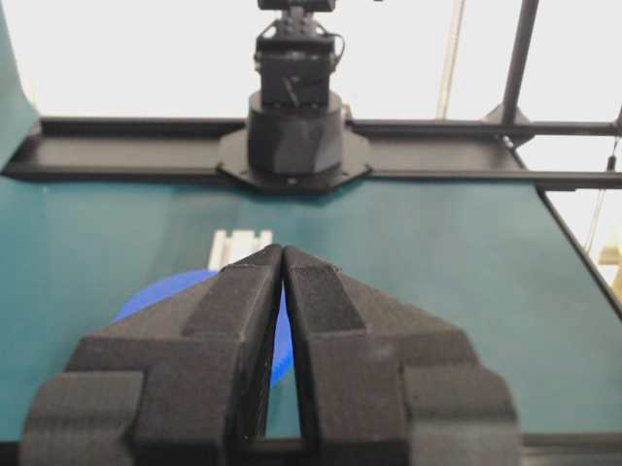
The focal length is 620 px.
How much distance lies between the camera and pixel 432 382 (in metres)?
0.079

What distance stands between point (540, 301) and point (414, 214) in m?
0.195

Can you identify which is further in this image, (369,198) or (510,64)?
(510,64)

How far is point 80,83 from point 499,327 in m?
0.843

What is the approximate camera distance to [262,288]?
0.415 feet

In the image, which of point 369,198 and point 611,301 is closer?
point 611,301

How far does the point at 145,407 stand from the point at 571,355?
0.508m

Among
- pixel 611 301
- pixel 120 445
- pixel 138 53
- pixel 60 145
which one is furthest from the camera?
pixel 138 53

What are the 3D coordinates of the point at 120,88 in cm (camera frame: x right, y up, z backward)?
(-31.4, 24.6, -108.5)

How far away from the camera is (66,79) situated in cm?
107.1

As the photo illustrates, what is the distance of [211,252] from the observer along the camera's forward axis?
0.652m

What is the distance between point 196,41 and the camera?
3.421 feet

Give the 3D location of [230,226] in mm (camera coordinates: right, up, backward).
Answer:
(-78, 2, -703)

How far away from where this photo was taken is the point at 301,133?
2.442ft

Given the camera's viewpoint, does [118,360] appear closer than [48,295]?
Yes

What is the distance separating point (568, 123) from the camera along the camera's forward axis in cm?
96.3

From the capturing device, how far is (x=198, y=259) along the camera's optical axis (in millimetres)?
644

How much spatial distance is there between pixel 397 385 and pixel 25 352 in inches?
19.95

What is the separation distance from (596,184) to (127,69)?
0.765 m

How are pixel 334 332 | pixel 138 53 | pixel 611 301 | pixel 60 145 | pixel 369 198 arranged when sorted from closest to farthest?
pixel 334 332
pixel 611 301
pixel 369 198
pixel 60 145
pixel 138 53

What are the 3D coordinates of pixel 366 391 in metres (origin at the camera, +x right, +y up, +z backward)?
(0.009, -0.021, -0.081)

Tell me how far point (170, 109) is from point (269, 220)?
1.594ft

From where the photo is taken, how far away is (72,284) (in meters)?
0.605
